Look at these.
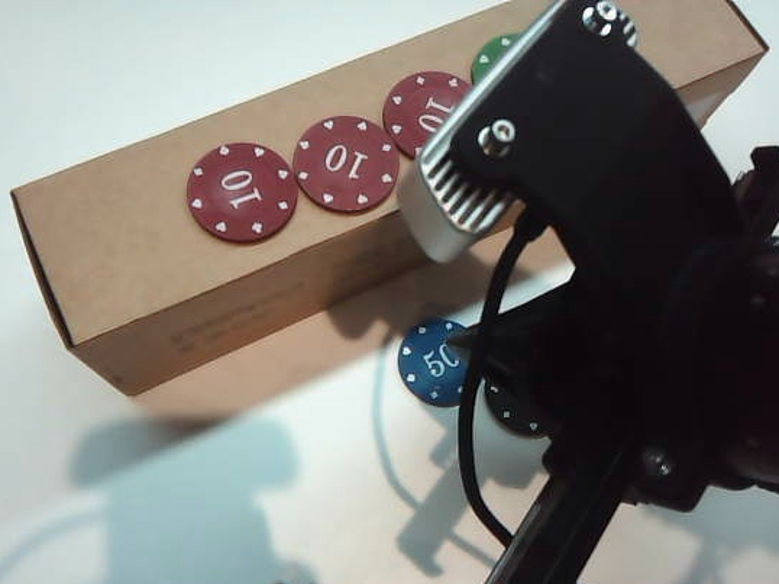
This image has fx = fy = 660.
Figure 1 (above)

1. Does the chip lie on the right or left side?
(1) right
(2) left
2
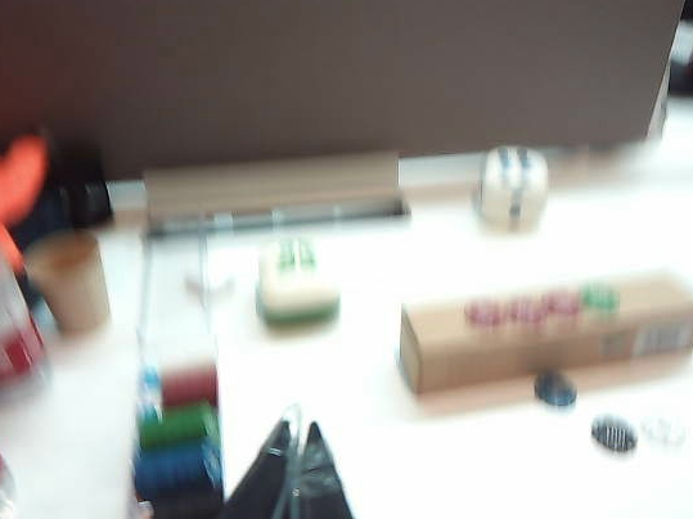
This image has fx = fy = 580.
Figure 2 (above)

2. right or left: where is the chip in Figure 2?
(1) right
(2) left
1
